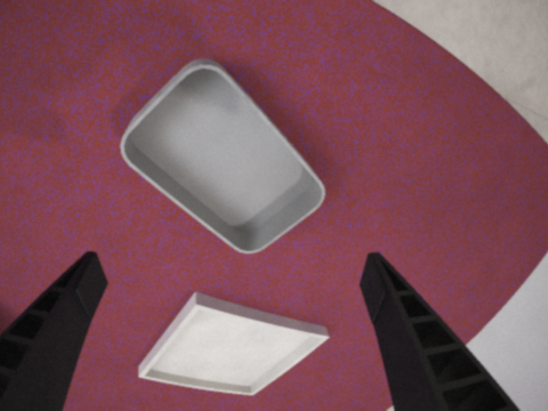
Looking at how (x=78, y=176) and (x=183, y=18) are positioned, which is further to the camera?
(x=78, y=176)

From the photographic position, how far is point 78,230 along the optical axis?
0.206 metres

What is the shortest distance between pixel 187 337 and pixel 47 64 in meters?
0.272

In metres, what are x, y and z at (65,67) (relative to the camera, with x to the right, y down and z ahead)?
(-0.119, -0.081, 0.146)

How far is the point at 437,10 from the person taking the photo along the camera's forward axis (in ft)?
3.148

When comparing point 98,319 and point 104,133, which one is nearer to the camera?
point 104,133

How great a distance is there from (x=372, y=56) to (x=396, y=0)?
103.6 centimetres

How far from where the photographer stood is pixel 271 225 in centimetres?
22.9

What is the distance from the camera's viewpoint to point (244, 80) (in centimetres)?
17.8

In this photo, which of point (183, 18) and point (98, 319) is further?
point (98, 319)

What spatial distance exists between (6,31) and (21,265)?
0.189 m

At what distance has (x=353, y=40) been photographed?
0.177 meters

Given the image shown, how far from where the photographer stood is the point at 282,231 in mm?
217

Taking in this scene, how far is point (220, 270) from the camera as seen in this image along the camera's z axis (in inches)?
10.14

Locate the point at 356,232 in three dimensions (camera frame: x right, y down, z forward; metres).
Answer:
(0.071, 0.023, 0.268)

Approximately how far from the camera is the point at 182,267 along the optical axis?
24.7 centimetres

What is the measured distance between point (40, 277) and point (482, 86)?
16.13 inches
